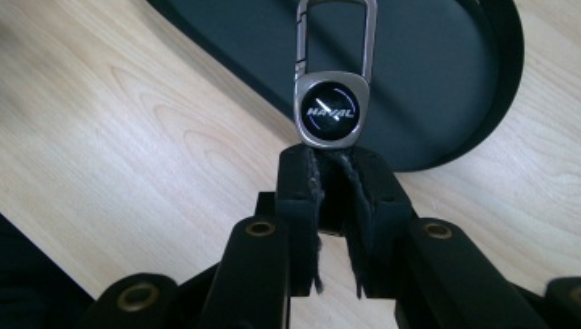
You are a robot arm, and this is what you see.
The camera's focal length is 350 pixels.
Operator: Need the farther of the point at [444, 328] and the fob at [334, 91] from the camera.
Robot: The fob at [334, 91].
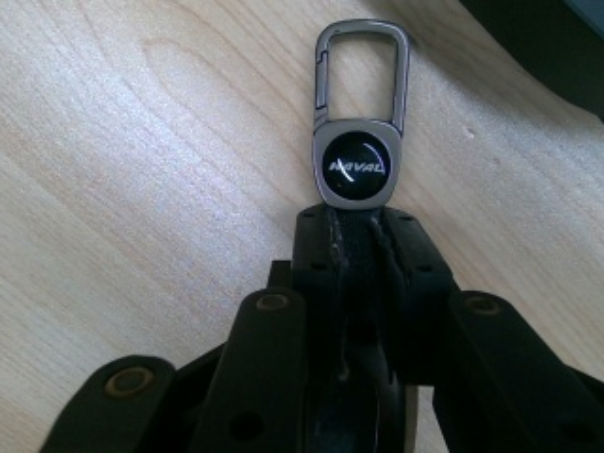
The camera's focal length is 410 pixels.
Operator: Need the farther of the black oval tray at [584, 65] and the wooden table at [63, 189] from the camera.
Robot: The wooden table.
